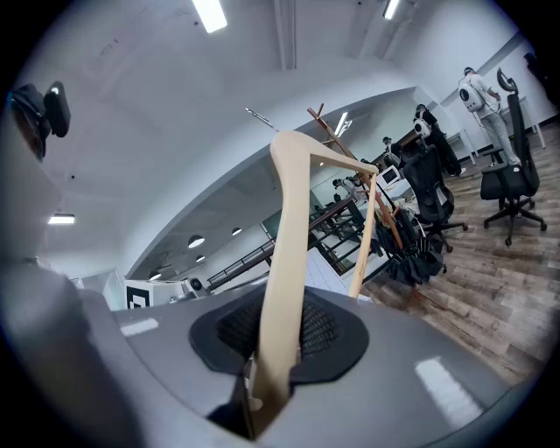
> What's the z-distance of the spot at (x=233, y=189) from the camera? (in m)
approx. 4.747 metres
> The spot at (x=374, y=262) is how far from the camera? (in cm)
approx. 148.9 centimetres
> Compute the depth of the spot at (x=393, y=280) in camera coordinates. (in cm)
approx. 111.0 centimetres
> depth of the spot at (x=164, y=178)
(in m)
approx. 1.626 metres
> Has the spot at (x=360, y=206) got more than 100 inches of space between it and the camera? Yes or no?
no
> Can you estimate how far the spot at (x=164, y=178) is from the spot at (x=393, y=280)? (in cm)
approx. 338.9 centimetres
